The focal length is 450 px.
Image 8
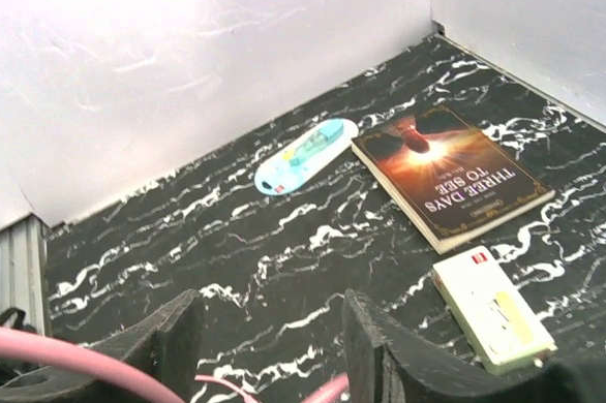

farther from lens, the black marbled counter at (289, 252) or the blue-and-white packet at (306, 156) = the blue-and-white packet
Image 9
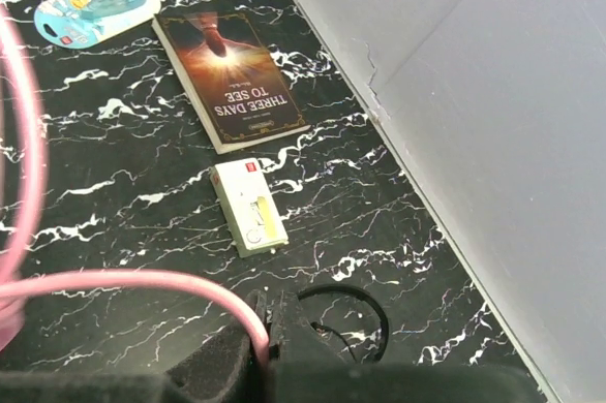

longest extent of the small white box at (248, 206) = 115 millimeters
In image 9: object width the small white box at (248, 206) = 60 millimeters
